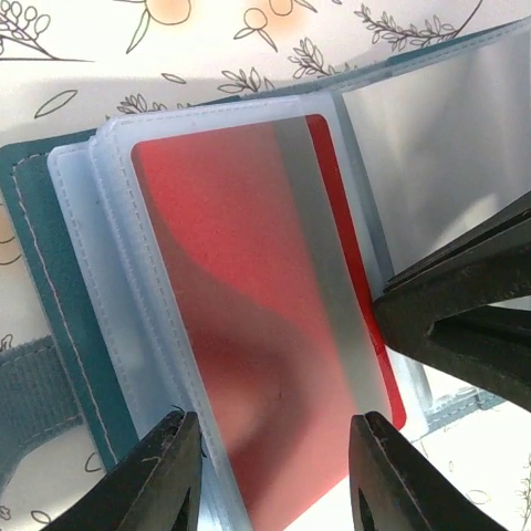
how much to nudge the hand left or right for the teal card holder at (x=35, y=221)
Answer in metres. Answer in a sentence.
It comes to 0.052 m to the left.

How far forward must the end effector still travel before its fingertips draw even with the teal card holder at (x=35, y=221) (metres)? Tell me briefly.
0.023 m more.

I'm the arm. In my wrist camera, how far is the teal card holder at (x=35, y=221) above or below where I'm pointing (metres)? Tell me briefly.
Looks like 0.037 m up.

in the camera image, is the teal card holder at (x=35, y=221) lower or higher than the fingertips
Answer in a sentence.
The teal card holder at (x=35, y=221) is higher in the camera image.

